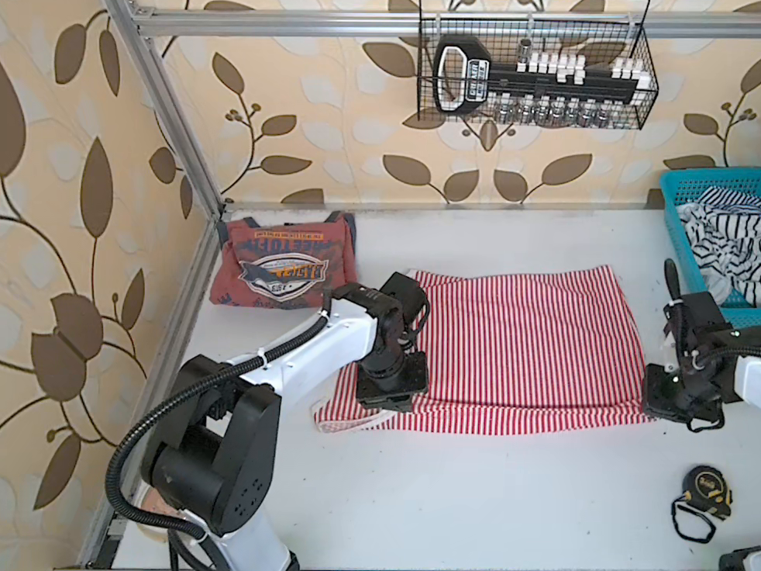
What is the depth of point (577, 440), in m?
0.91
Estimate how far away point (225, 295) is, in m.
1.04
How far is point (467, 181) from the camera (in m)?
1.21
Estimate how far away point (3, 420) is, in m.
0.70
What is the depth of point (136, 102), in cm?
100.1
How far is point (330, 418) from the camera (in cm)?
91.8
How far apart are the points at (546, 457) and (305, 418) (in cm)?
38.9
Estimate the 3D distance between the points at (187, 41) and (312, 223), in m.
0.40
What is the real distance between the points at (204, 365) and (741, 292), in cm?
95.4
